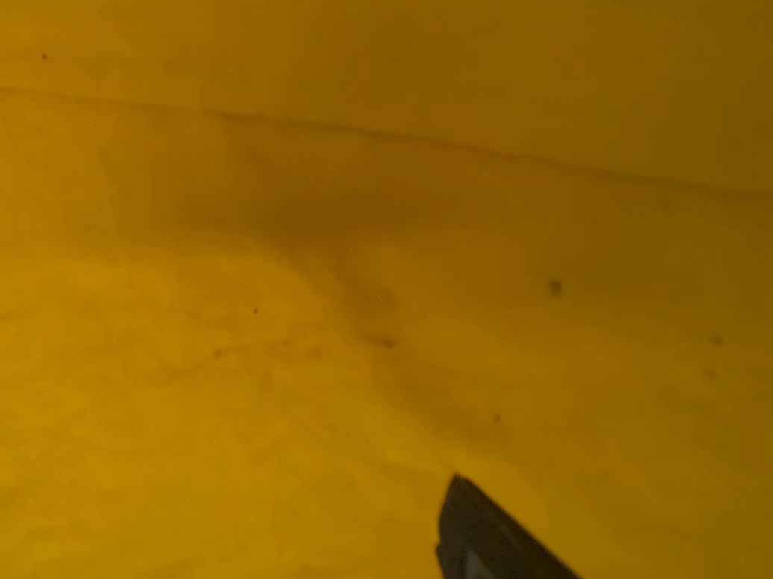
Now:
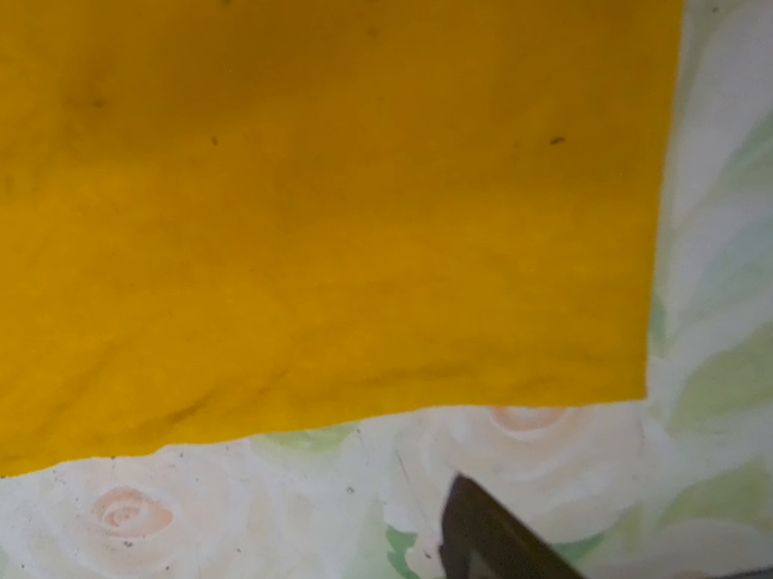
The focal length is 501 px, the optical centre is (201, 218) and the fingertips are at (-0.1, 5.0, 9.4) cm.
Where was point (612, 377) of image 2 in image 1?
out of view
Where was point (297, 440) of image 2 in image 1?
out of view
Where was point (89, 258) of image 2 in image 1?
[320, 477]
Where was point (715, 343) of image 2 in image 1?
out of view
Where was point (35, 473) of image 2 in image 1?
out of view
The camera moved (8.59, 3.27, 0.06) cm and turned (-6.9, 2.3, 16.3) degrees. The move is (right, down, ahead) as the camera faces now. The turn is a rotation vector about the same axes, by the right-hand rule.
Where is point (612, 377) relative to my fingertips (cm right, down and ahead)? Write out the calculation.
Match in image 1: out of view, so can't triangulate
Depth ~ 16.0 cm
Right of the camera ~ 13.2 cm
Down from the camera ~ 4.7 cm
From the fingertips = (right, down, depth) - fingertips = (13.2, 4.7, 16.0) - (-0.1, 5.0, 9.4) = (13.3, -0.3, 6.6) cm
Between the fingers? no
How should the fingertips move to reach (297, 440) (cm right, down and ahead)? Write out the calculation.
Match in image 1: out of view, so can't triangulate
Depth ~ 18.1 cm
Right of the camera ~ 3.5 cm
Down from the camera ~ 7.5 cm
From the fingertips = (right, down, depth) - fingertips = (3.5, 7.5, 18.1) - (-0.1, 5.0, 9.4) = (3.6, 2.5, 8.7) cm
Between the fingers? no
